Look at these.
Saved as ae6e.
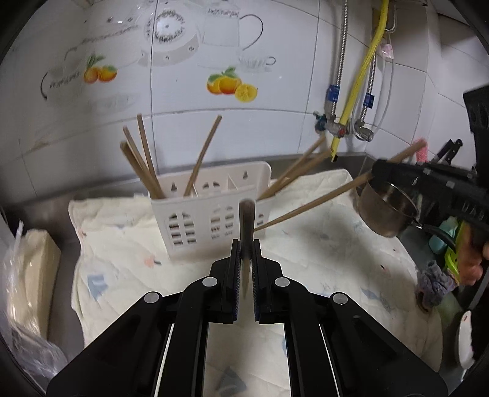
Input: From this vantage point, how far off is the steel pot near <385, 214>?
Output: 35.9 centimeters or so.
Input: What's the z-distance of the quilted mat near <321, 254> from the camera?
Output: Maybe 34.8 centimeters.
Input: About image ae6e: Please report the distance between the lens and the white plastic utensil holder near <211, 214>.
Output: The camera is 26.2 centimeters from the white plastic utensil holder near <211, 214>.
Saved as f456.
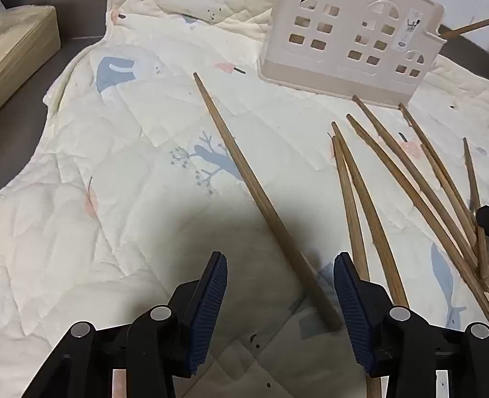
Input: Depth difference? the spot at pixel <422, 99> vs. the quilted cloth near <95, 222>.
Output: by 18.3 centimeters
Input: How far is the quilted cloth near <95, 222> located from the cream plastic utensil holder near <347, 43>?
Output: It's about 26.0 centimeters.
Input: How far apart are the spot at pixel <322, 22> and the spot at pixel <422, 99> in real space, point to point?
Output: ~22.2 centimeters
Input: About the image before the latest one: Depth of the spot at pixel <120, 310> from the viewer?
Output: Close to 20.6 centimeters.
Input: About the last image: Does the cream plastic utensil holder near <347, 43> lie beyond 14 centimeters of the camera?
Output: Yes.
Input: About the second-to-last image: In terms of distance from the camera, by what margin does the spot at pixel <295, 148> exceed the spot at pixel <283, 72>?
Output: Looks like 12.9 centimeters.
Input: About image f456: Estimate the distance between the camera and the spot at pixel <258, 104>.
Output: Maybe 24.5 centimeters.
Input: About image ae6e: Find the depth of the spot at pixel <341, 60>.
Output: The spot at pixel <341, 60> sits about 29.4 centimeters away.
